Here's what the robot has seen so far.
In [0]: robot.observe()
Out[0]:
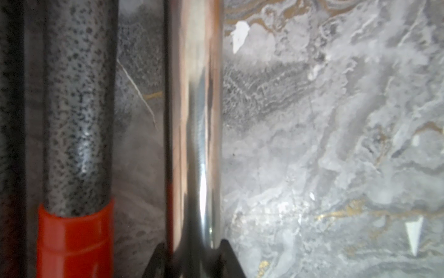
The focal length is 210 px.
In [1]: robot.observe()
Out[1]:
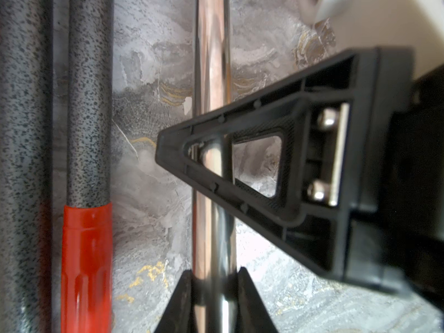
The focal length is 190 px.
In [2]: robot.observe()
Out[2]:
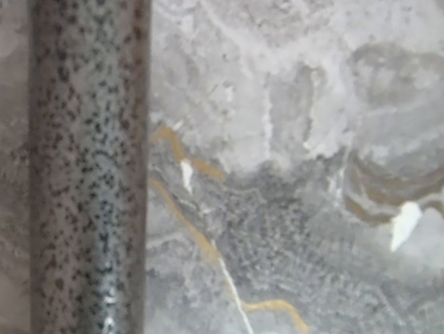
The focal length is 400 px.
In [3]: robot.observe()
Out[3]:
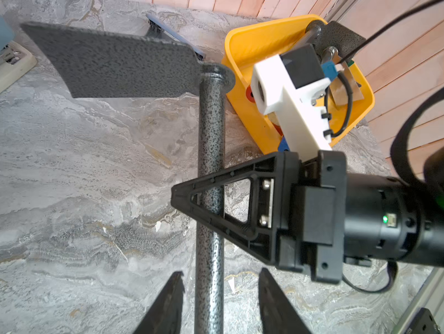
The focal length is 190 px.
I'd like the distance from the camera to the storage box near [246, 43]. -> 35.0 cm.
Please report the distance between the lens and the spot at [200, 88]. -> 15.8 cm.
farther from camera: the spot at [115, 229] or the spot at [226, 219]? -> The spot at [115, 229].
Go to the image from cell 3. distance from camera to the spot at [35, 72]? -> 24.8 cm.
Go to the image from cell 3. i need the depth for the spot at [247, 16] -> 48.7 cm.
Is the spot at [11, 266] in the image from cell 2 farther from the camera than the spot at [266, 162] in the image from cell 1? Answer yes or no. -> No.
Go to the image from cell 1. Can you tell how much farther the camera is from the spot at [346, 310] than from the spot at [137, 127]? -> 5.4 cm.
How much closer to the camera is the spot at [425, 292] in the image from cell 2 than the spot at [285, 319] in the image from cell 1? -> 3.3 cm.
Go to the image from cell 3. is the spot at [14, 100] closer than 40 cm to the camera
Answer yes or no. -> Yes.
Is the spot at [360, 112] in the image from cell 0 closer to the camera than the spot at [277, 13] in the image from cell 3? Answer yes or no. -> Yes.
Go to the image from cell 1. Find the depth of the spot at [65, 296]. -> 9.8 cm.
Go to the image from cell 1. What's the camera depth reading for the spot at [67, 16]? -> 11.8 cm.
